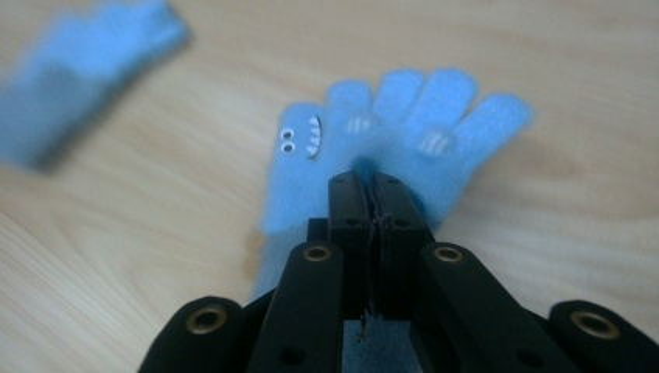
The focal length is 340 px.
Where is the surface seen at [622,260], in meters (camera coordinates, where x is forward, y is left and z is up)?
(0.129, -0.113, -0.029)

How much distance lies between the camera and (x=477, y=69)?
17.4 cm

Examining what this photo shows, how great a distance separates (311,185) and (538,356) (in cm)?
9.5

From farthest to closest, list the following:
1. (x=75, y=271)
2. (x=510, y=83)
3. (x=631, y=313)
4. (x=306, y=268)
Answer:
(x=510, y=83) > (x=75, y=271) > (x=631, y=313) > (x=306, y=268)

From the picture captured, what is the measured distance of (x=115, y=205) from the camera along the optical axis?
0.157 m

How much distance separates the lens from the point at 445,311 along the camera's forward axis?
0.061 m

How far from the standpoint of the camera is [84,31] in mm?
197

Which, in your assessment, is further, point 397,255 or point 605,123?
point 605,123

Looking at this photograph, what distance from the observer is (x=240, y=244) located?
0.144m

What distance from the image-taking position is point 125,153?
0.557 feet

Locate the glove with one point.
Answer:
[434,117]

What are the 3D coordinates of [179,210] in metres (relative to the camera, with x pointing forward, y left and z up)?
(0.153, 0.068, -0.011)

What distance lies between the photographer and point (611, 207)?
5.44 inches

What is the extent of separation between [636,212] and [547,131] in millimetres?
47

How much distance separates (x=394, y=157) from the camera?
0.135 metres

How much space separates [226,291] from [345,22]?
6.28 inches

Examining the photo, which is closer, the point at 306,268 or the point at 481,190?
the point at 306,268

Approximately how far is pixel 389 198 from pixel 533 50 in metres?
0.146
